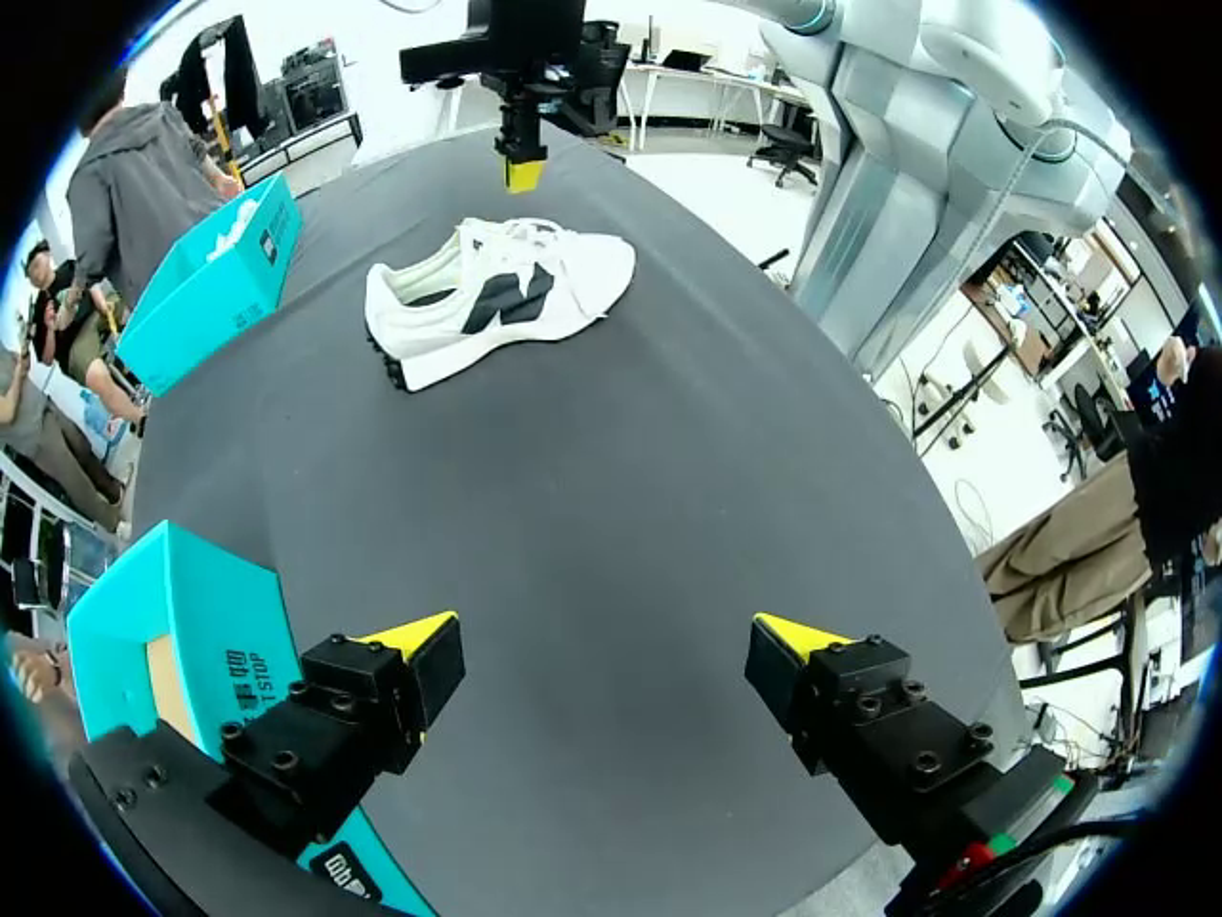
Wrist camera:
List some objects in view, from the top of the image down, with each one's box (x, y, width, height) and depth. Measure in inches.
- black office chair: [747, 124, 70, 63], 91.6 in
- white sneaker: [365, 220, 271, 172], 12.6 in

